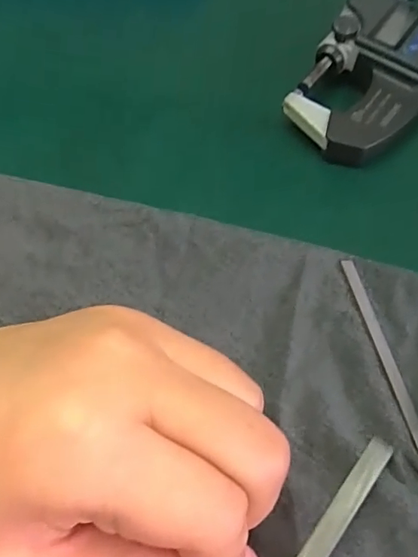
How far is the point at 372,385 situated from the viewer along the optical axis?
17.0 cm

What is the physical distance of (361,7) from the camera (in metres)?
0.252

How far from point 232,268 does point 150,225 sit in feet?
0.124

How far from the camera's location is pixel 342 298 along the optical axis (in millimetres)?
190

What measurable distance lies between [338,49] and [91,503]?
0.229 meters

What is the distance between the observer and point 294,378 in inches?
6.66

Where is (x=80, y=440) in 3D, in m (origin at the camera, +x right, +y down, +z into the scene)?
(-0.025, 0.032, 0.101)

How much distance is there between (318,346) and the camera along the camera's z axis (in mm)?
179

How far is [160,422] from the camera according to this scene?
0.112 meters

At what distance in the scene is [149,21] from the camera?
50.2 cm

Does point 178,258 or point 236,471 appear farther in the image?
point 178,258

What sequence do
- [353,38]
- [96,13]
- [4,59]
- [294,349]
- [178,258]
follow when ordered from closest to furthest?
[294,349] < [178,258] < [353,38] < [96,13] < [4,59]

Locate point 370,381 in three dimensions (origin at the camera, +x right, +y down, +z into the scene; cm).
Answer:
(5.3, 3.4, 17.0)

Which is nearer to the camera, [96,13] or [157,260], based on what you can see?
[157,260]

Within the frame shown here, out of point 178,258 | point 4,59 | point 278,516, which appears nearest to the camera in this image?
point 278,516

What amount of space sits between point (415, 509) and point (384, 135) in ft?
0.492

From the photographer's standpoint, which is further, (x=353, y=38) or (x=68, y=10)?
(x=68, y=10)

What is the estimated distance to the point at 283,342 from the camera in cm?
17.8

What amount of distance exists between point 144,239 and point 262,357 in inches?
2.61

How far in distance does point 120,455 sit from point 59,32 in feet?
1.761

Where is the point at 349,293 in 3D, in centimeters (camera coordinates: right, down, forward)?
(5.2, 0.6, 19.2)

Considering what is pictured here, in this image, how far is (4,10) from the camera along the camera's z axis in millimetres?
529

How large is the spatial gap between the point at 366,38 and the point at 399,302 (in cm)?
12.9
